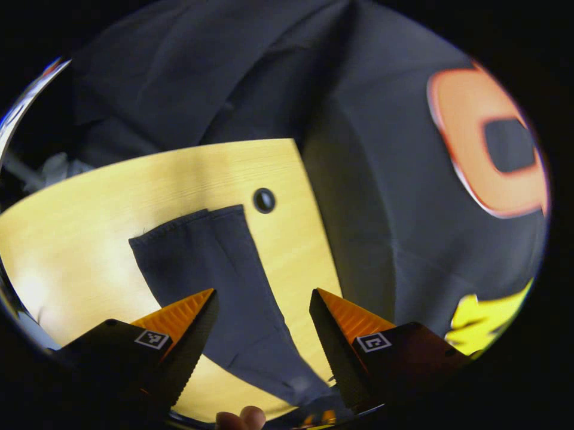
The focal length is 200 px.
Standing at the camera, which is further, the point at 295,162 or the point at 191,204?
the point at 295,162

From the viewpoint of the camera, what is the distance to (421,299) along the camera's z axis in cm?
29.3

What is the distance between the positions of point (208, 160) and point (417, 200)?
0.39m

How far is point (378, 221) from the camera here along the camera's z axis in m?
0.35

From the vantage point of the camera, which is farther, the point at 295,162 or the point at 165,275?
the point at 295,162

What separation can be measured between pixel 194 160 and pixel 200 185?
0.189ft

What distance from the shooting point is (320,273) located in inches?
19.03

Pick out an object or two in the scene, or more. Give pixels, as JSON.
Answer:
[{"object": "wooden table", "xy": [87, 239]}]

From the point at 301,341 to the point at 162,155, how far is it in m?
0.59

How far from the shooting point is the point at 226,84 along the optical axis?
409 millimetres

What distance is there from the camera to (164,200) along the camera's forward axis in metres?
0.28

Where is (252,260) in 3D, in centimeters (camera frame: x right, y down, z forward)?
(-6.8, 10.3, 36.4)

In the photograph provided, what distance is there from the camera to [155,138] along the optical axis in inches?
23.09

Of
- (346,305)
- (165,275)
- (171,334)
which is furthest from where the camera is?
(165,275)

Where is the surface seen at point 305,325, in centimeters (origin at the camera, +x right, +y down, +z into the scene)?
(5.6, 32.9, 42.7)

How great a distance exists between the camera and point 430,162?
237 millimetres

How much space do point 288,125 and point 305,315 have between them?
0.57 m

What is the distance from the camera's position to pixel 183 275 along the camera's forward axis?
0.884 ft
